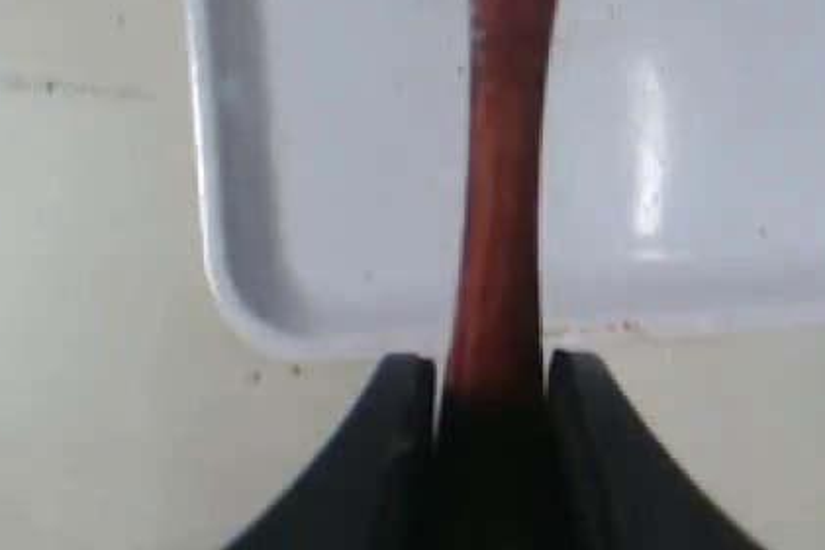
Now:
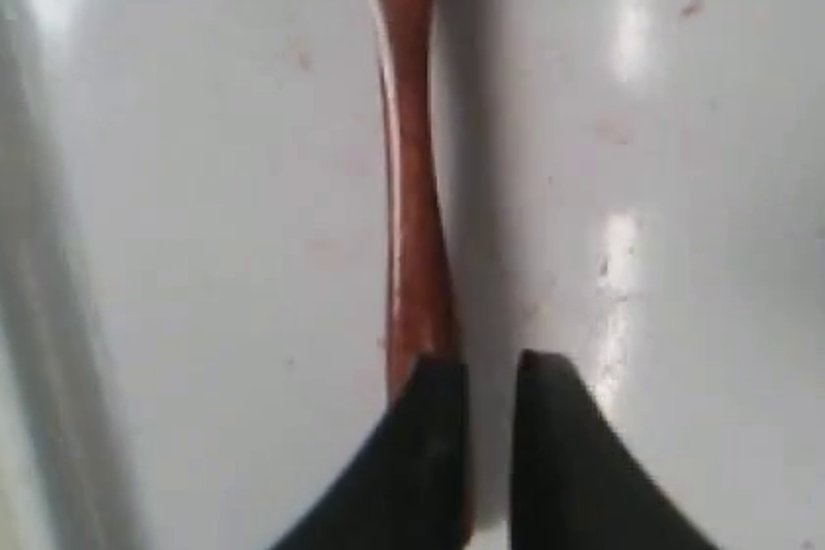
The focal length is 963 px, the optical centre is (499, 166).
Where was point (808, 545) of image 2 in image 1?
[768, 238]
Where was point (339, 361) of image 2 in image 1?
[439, 94]
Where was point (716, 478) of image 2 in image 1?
[700, 185]
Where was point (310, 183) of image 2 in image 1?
out of view
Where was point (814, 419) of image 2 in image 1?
[767, 137]
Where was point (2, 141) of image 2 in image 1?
out of view
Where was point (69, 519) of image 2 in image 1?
[236, 213]
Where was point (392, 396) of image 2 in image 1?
[476, 108]
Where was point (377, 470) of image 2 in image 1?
on the gripper
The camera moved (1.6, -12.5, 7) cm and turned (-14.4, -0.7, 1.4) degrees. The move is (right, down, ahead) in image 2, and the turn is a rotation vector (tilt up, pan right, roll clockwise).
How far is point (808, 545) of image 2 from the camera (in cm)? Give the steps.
Match in image 1: (768, 238)
Lens distortion: small
With the camera's turn undone = (768, 238) rotated by (14.4, 0.7, -1.4) degrees = (783, -13)
Parallax in y = -13 - 545 = -558 px
Pixels from centre = -13 - 166 = -179 px
Depth = (focal length * move down - pixels from centre * move ahead) / parallax = (963 * (-12.5) - (-179) * 7) / (-558) = (-12037.5 - (-1253)) / (-558) = -10784.5 / (-558) = 19.3 cm
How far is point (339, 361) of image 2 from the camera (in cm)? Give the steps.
Match in image 1: (439, 94)
Lens distortion: small
With the camera's turn undone = (439, 94) rotated by (14.4, 0.7, -1.4) degrees = (443, -158)
Parallax in y = -158 - 361 = -519 px
Pixels from centre = -158 - 166 = -324 px
Depth = (focal length * move down - pixels from centre * move ahead) / parallax = (963 * (-12.5) - (-324) * 7) / (-519) = (-12037.5 - (-2268)) / (-519) = -9769.5 / (-519) = 18.8 cm
